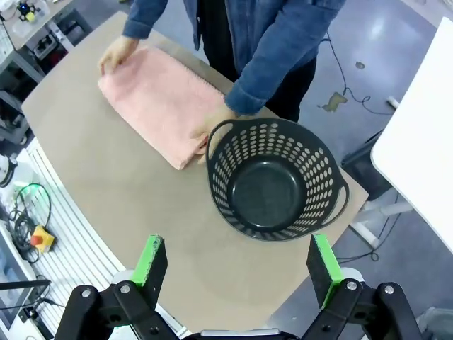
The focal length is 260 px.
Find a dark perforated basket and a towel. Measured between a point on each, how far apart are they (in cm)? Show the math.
Dark perforated basket: at (277, 180), depth: about 65.9 cm
Towel: at (163, 99), depth: about 72.0 cm
Gap in the image plane: about 39.9 cm
Depth gap = 72.0 - 65.9 = 6.1 cm
Straight-line distance = sqrt(gap in the image plane^2 + depth gap^2) = sqrt(39.9^2 + 6.1^2) = 40.4 cm
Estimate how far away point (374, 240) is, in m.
1.424
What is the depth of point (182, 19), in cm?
197.7
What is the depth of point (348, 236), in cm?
146.1
